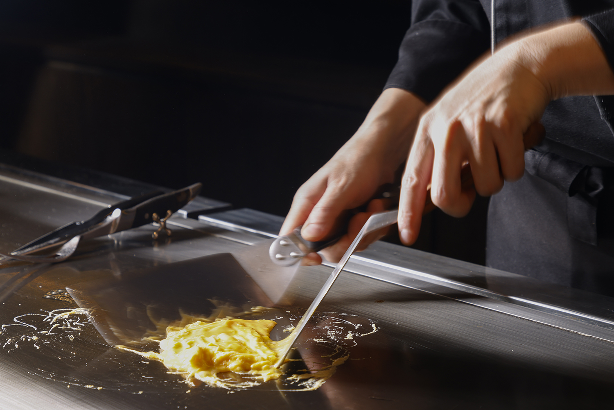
dist the metal spatula at <366, 229> to the fluffy omelette at <220, 350> (cm):
15.9
measured depth of the spot at <278, 290> (cm):
72.1
camera proximity the fluffy omelette at <220, 350> vs the spot at <180, 276>:
fluffy omelette at <220, 350>
deeper object, the spot at <521, 244> vs the metal spatula at <366, 229>:
spot at <521, 244>
Euclidean distance the spot at <228, 299> to the spot at <278, 290> (cm):
4.5
the spot at <228, 299> range from camera (cm):
70.7
